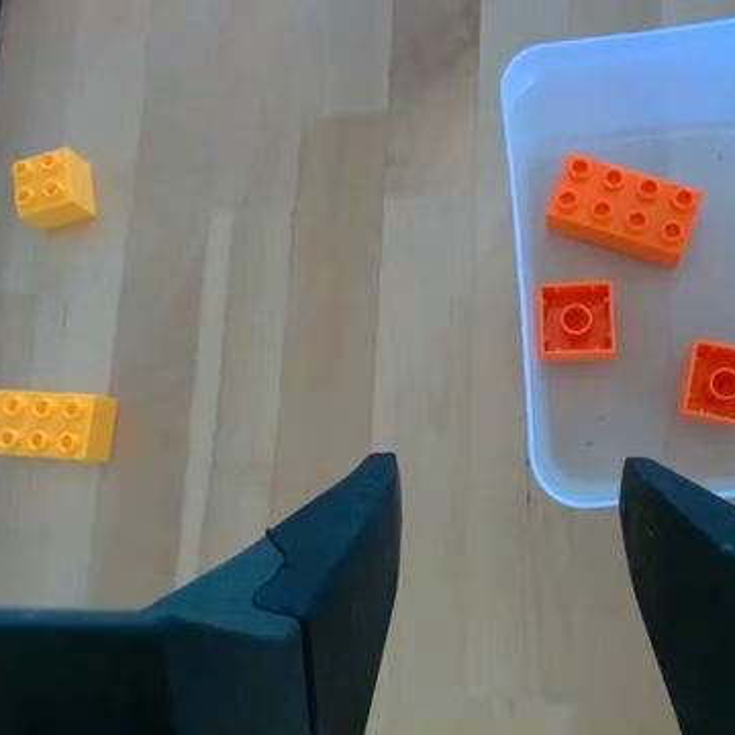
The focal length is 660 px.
Input: Which way should the camera turn, left or right, for the yellow brick located at 31,425 to still be visible after whatever is at the centre of the current view has left the frame?
[1] left
[2] right
Output: [1]
Input: Seen from the camera, in which direction would pushing the eight-stud orange block located at 617,207 sideways never bring it nearer to the yellow brick located at 31,425: right or left?
[1] right
[2] left
Output: [1]
Input: To crop the yellow brick located at 31,425 out of the photo while keeping the eight-stud orange block located at 617,207, which edge should you trim from: top or bottom?
[1] bottom
[2] top
Output: [1]
Input: Which is nearer to bumping into the top border of the picture: the four-stud red-orange block located at 576,305 or the yellow brick located at 31,425?
[1] the yellow brick
[2] the four-stud red-orange block
Output: [2]
Input: For the slowest grab of the four-stud red-orange block located at 576,305, should the gripper parked at the left or right edge of the picture be used?
[1] left
[2] right
Output: [1]
